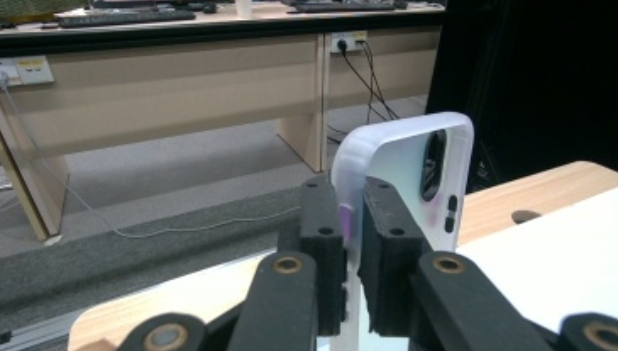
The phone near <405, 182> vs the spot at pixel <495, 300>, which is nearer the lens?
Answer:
The spot at pixel <495, 300>
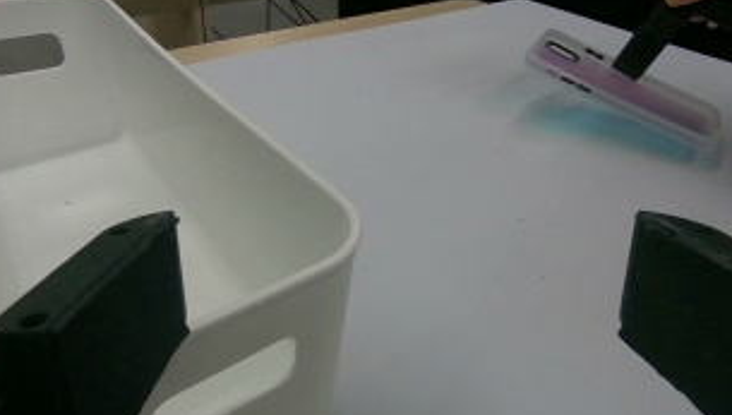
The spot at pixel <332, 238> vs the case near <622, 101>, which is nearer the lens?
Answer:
The spot at pixel <332, 238>
